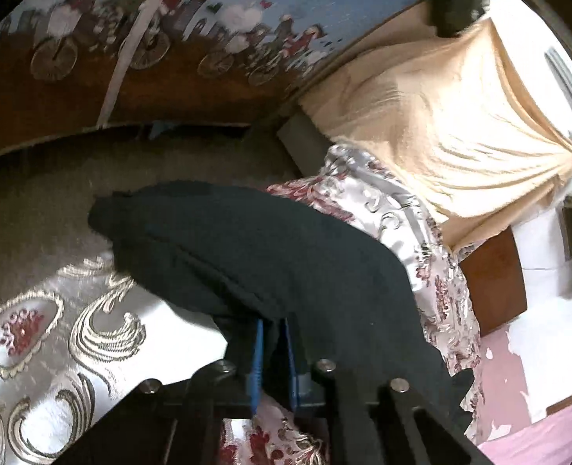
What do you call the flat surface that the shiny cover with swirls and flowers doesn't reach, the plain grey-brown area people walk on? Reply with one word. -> Floor
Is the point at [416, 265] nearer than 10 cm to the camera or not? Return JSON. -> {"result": false}
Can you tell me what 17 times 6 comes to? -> 17 times 6 is 102.
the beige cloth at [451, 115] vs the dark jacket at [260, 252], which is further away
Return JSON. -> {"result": "beige cloth"}
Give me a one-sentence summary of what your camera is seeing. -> A dark piece of clothing or fabric lies on a shiny, ornately patterned cover, with a pale cloth beyond it and my dark gripper at the bottom edge.
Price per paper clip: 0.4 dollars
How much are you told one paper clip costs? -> One paper clip costs 0.4 dollars.
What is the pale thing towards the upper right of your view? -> It is a draped, peach-beige cloth.
